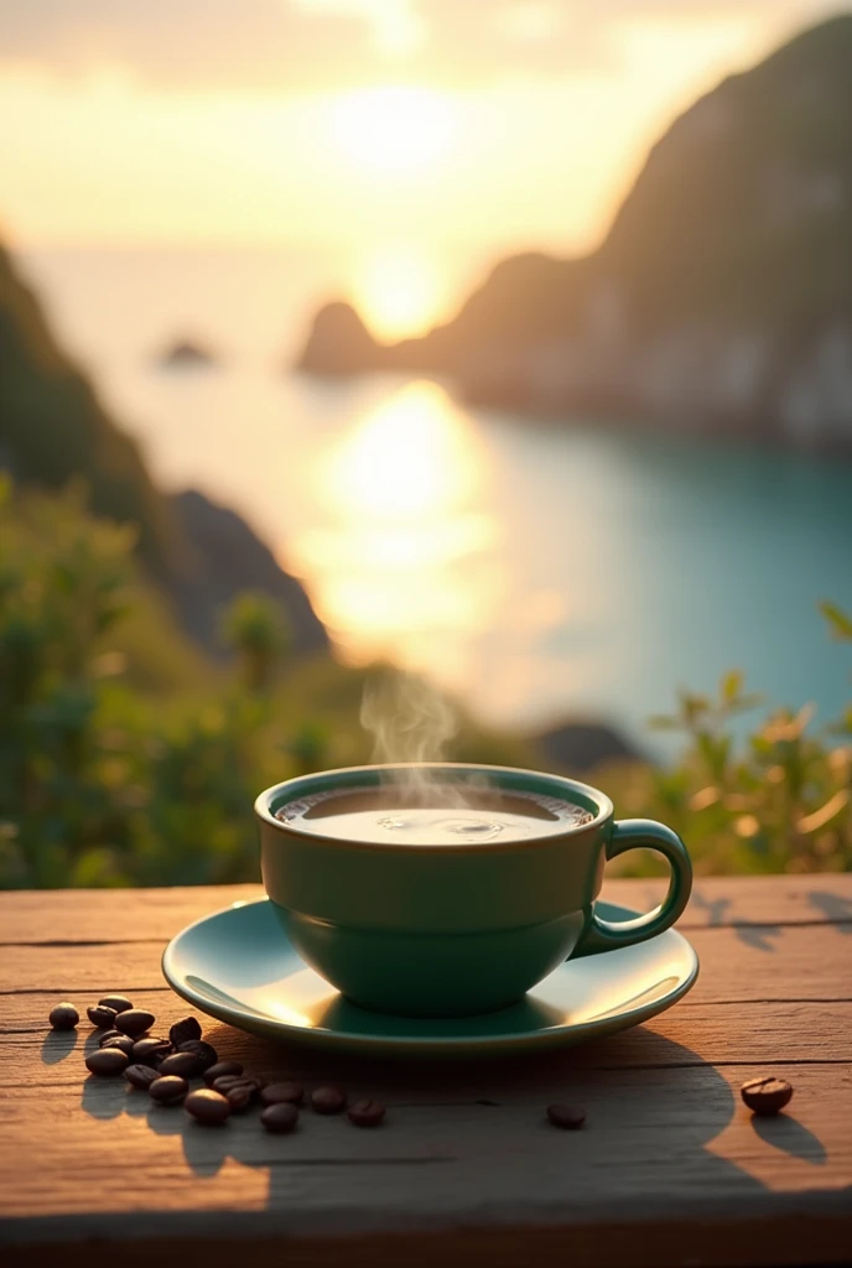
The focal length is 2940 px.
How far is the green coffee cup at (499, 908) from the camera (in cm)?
77.4
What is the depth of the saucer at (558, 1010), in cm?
80.8
